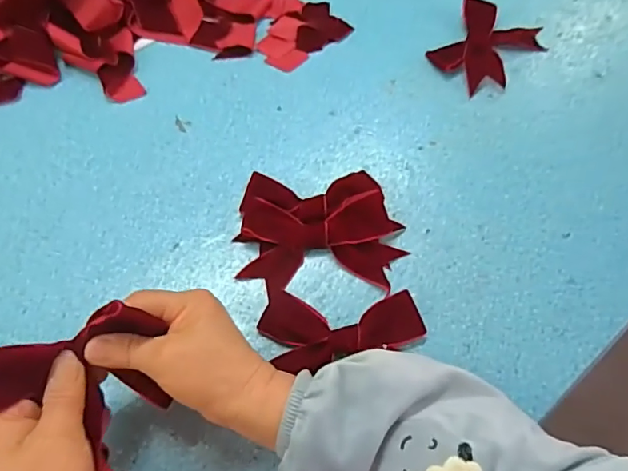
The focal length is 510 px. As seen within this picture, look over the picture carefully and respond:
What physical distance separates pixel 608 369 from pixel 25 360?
4.273 ft

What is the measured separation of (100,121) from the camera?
51.3cm

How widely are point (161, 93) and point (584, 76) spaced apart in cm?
45.3

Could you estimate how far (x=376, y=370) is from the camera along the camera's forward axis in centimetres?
32.1

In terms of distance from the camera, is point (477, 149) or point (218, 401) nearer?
point (218, 401)

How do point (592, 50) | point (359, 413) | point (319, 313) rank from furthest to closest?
point (592, 50), point (319, 313), point (359, 413)

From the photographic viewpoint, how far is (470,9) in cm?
56.9

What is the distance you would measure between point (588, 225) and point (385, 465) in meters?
0.299

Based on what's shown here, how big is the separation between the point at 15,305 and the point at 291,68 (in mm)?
348

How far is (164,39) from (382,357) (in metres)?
0.435

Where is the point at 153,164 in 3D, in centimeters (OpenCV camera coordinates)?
(-15.4, -6.8, 48.7)

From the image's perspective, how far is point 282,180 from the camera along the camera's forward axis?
1.580 feet

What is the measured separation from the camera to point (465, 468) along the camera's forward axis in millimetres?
292

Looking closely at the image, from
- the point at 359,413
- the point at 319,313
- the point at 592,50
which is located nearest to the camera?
the point at 359,413

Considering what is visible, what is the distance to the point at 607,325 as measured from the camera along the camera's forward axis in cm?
41.3

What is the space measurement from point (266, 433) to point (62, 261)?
0.248m

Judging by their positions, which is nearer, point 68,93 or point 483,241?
point 483,241

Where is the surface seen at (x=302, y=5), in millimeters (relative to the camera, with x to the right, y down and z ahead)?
(-14, -270, 592)

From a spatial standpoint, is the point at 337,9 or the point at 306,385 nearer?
the point at 306,385

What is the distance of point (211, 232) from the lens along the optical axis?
454 millimetres

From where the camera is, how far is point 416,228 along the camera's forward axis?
45.7 centimetres

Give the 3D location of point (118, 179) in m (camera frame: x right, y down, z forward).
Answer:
(-0.185, -0.053, 0.480)

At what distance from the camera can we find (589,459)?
295mm
